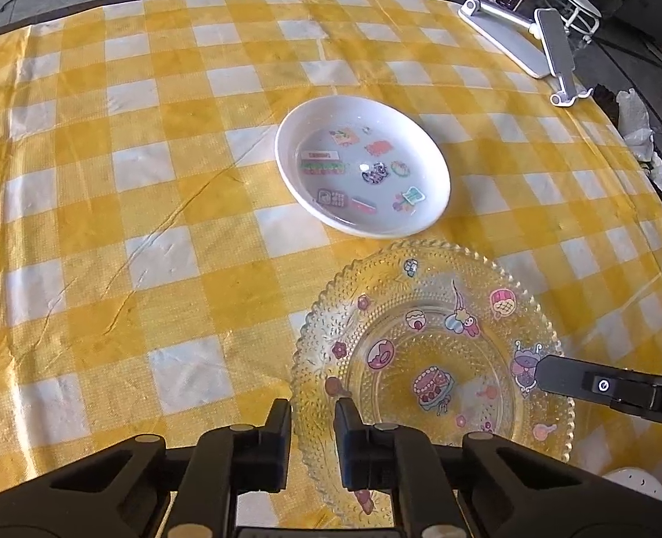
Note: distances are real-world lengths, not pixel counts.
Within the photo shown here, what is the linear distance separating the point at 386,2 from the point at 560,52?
174mm

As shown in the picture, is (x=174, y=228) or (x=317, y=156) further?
(x=317, y=156)

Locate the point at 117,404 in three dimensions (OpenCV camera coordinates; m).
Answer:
(-0.087, 0.054, 0.155)

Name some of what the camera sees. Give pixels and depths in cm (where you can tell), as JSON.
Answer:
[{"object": "yellow checked cloth", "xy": [84, 209], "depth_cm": 18.7}, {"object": "white dish", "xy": [363, 166], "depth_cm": 23.7}, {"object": "clear glass plate", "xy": [433, 372]}]

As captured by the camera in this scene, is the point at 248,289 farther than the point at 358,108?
No

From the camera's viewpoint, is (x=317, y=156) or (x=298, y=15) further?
(x=298, y=15)

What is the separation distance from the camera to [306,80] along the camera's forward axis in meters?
0.263

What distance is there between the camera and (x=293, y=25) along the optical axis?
0.954ft

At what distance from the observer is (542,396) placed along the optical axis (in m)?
0.194

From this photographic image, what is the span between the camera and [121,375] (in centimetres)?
16.0

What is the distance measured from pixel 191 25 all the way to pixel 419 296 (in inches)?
9.64

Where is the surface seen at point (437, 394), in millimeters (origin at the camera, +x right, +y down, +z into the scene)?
(50, 57, 190)

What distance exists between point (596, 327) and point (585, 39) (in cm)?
197.6

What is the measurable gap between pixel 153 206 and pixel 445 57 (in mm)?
265

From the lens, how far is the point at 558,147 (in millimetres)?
315

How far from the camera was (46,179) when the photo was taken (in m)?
0.187

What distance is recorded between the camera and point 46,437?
139 millimetres

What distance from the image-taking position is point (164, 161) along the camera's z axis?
0.688 ft
